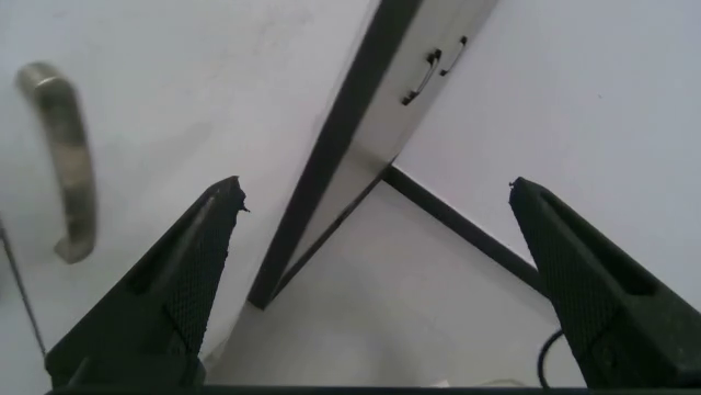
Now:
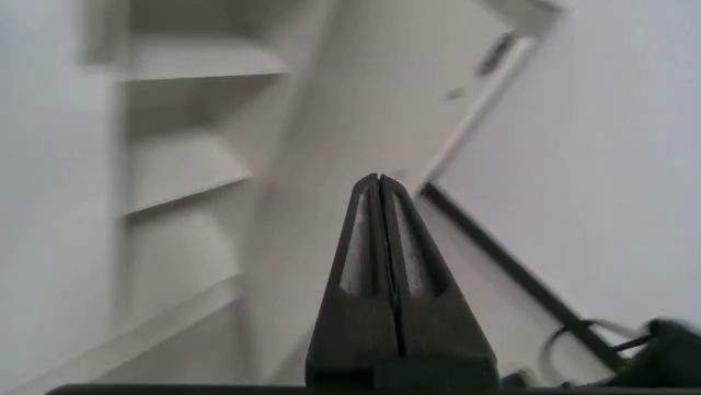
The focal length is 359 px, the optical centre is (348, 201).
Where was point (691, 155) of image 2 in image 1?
[658, 116]
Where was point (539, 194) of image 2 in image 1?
[513, 173]
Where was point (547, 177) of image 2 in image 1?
[518, 155]
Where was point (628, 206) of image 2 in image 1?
[602, 174]
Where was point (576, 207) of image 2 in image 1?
[552, 181]
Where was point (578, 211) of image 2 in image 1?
[554, 184]
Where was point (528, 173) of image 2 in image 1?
[499, 154]
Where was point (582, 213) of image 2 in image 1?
[558, 186]
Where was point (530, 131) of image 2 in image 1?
[495, 110]
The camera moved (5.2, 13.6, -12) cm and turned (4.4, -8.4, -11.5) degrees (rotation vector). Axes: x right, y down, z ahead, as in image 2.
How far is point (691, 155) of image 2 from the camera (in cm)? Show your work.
Same point in image 1: (658, 116)
Lens distortion: small
Without the rotation = (658, 116) rotated by (-4.4, 8.4, 11.5) degrees = (770, 212)
Shift in x = 770 − 691 = 79 px
Pixels from centre = 770 − 348 = 422 px
Depth = (focal length × move right − pixels from centre × move ahead) ÷ shift = (359 × 5.2 − 422 × (-12)) ÷ 79 = (1866.8 − (-5064)) ÷ 79 = 6930.8 ÷ 79 = 87.7 cm
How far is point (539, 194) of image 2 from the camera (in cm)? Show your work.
Same point in image 1: (513, 173)
Lens distortion: small
Without the rotation = (513, 173) rotated by (-4.4, 8.4, 11.5) degrees = (581, 241)
Shift in y = 241 − 194 = 47 px
Pixels from centre = 241 − 201 = 40 px
Depth = (focal length × move down − pixels from centre × move ahead) ÷ shift = (359 × 13.6 − 40 × (-12)) ÷ 47 = (4882.4 − (-480)) ÷ 47 = 5362.4 ÷ 47 = 114.1 cm
